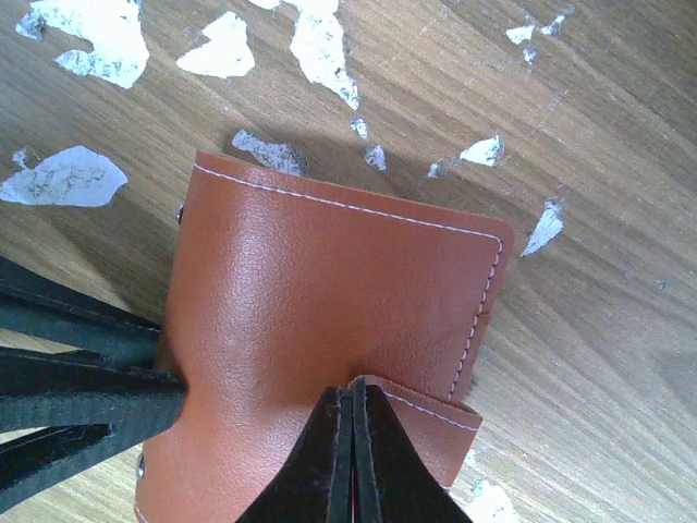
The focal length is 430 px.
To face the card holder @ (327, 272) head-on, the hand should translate 6 mm to the left and 28 mm up.
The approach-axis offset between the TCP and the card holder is 13 mm.
